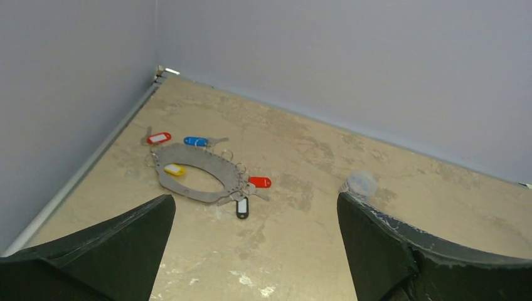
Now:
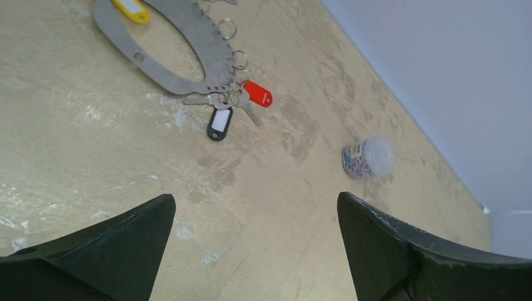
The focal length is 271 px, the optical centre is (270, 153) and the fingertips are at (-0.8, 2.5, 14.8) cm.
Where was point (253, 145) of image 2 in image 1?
[269, 213]
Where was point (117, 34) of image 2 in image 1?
[173, 185]
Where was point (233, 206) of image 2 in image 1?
[270, 254]
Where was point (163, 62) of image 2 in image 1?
[199, 188]
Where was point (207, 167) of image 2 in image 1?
[244, 236]
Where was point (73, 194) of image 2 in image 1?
[176, 273]
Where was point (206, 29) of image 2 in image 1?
[216, 161]
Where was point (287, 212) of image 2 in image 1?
[311, 247]
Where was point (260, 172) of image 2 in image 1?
[280, 227]
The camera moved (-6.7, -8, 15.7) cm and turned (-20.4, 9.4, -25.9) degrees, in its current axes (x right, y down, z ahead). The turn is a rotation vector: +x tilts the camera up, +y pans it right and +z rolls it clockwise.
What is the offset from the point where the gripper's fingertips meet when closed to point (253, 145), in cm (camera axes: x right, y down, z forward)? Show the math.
In image 1: (269, 213)
Lens distortion: small
Corrected for the turn = (269, 213) rotated by (20.4, -9.4, 25.9) degrees = (221, 102)
Disparity in y = 102 − 145 = -43 px
Pixels from centre = 102 − 153 = -51 px
Depth = (focal length × move down − pixels from centre × move ahead) ÷ disparity = (271 × (-8) − (-51) × 15.7) ÷ (-43) = (-2168 − (-800.7)) ÷ (-43) = -1367.3 ÷ (-43) = 31.8 cm
Right of the camera = (x − centre x) × depth ÷ focal length = (253 − 270) × 31.8 ÷ 271 = -2.0 cm
Down from the camera = (y − centre y) × depth ÷ focal length = (145 − 153) × 31.8 ÷ 271 = -0.9 cm
Offset = (right, down, depth) − fingertips = (-2.0, -0.9, 31.8) − (-0.8, 2.5, 14.8) = (-1.2, -3.4, 17.0) cm
If I closed now, would that point be between the fingertips? no
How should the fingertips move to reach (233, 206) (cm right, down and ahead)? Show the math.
In image 1: (270, 254)
Lens distortion: small
Corrected for the turn = (270, 254) rotated by (20.4, -9.4, 25.9) degrees = (206, 138)
Disparity in y = 138 − 206 = -68 px
Pixels from centre = 138 − 153 = -15 px
Depth = (focal length × move down − pixels from centre × move ahead) ÷ disparity = (271 × (-8) − (-15) × 15.7) ÷ (-68) = (-2168 − (-235.5)) ÷ (-68) = -1932.5 ÷ (-68) = 28.4 cm
Right of the camera = (x − centre x) × depth ÷ focal length = (233 − 270) × 28.4 ÷ 271 = -3.9 cm
Down from the camera = (y − centre y) × depth ÷ focal length = (206 − 153) × 28.4 ÷ 271 = 5.6 cm
Offset = (right, down, depth) − fingertips = (-3.9, 5.6, 28.4) − (-0.8, 2.5, 14.8) = (-3.1, 3.1, 13.6) cm
If I closed now, would that point be between the fingertips? no
